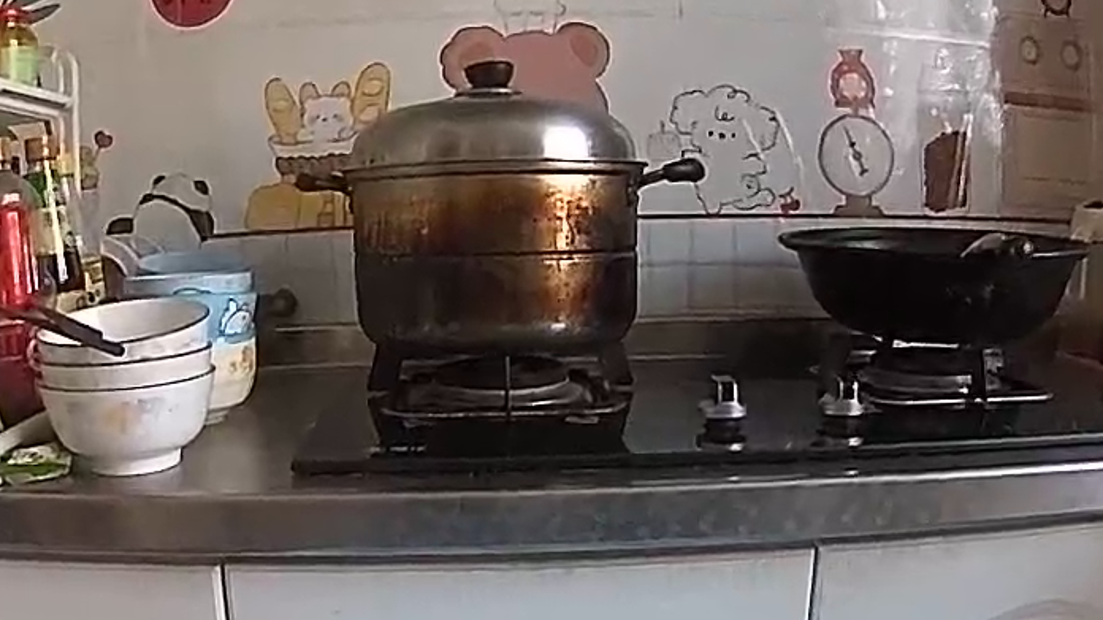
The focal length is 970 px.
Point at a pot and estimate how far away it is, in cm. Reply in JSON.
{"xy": [492, 199], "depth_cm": 74.6}
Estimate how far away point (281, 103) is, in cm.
110.0
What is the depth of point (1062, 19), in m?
1.032
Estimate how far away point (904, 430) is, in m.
0.684
